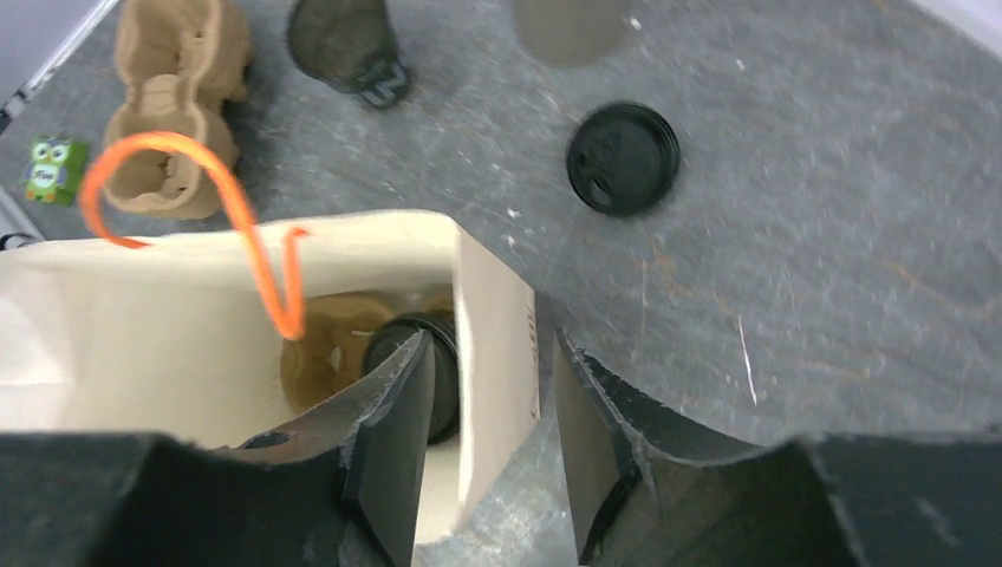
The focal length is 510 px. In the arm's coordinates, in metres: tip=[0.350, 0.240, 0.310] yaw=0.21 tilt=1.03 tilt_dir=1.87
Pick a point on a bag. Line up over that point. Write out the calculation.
Bag: at (141, 339)
Where the gripper would land: (548, 351)
Offset right in the picture: about -0.219 m
Offset up in the picture: about 0.005 m
Picture right, in the arm's axes = (cos(yaw), sin(yaw)) = (cos(0.21), sin(0.21)) = (0.978, 0.208)
Picture up, in the arm's axes = (-sin(yaw), cos(yaw)) = (-0.208, 0.978)
Move = offset right * picture right + offset up * picture up = -0.219 * (0.978, 0.208) + 0.005 * (-0.208, 0.978) = (-0.215, -0.041) m
New position = tip + move = (0.350, 0.240) + (-0.215, -0.041) = (0.135, 0.199) m
Length of the move = sqrt((-0.215)^2 + (-0.041)^2) = 0.219 m
Lined up before the move (within 0.02 m)? 0.219 >= 0.02, so no
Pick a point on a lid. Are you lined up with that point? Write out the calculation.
Lid: at (624, 154)
Where the gripper would land: (548, 351)
Offset right in the picture: about 0.068 m
Offset up in the picture: about 0.165 m
Picture right, in the arm's axes = (cos(yaw), sin(yaw)) = (cos(0.21), sin(0.21)) = (0.978, 0.208)
Picture up, in the arm's axes = (-sin(yaw), cos(yaw)) = (-0.208, 0.978)
Move = offset right * picture right + offset up * picture up = 0.068 * (0.978, 0.208) + 0.165 * (-0.208, 0.978) = (0.032, 0.176) m
New position = tip + move = (0.350, 0.240) + (0.032, 0.176) = (0.382, 0.416) m
Length of the move = sqrt(0.032^2 + 0.176^2) = 0.179 m
Lined up (within 0.02 m)? 0.179 >= 0.02, so no
